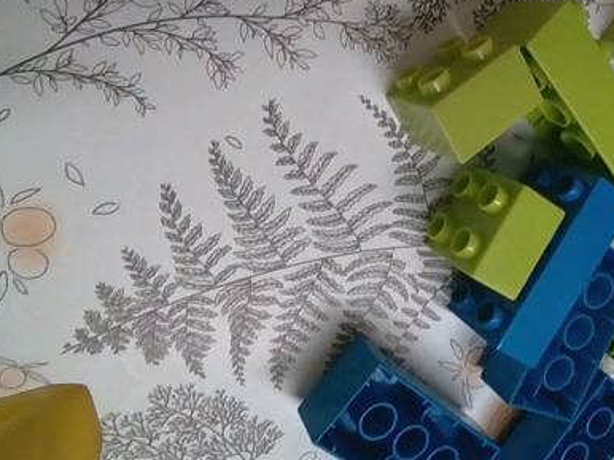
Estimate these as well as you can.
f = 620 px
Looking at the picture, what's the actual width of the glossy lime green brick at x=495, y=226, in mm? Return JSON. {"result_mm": 34}
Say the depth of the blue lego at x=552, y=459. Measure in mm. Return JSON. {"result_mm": 231}
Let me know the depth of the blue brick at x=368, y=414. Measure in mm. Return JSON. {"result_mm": 197}
